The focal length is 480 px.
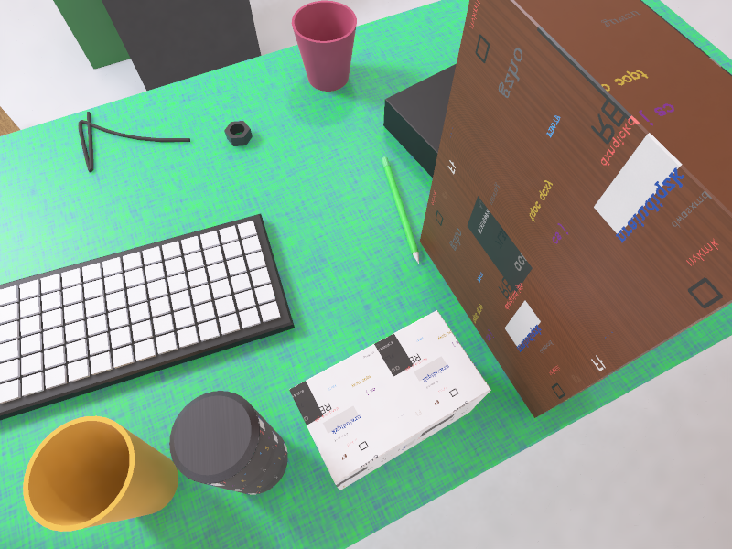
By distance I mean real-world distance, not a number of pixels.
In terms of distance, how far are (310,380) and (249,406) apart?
0.213ft

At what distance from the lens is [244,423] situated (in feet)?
0.942

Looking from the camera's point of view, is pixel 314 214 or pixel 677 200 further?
pixel 314 214

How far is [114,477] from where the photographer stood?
1.246 ft

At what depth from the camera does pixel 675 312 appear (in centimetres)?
22.6

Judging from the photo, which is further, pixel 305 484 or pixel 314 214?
pixel 314 214

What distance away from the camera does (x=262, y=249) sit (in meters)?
0.480

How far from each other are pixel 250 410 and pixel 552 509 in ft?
3.627

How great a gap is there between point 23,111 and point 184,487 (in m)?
1.865

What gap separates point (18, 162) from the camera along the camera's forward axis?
0.545 m

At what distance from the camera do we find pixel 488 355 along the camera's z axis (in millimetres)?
446

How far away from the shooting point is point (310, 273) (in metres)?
0.484

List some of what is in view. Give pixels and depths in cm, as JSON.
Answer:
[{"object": "can", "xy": [227, 445], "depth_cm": 28.1}, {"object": "cup", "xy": [326, 55], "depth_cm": 54.4}, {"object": "pen", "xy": [401, 209], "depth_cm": 51.2}, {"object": "box", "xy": [389, 398], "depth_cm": 34.5}]

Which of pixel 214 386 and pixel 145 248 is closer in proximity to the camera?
pixel 214 386

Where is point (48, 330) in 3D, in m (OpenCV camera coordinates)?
(-0.287, 0.051, 0.436)

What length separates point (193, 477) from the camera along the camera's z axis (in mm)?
275

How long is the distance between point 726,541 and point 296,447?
1238mm

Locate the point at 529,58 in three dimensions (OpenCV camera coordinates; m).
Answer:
(0.083, -0.110, 0.245)
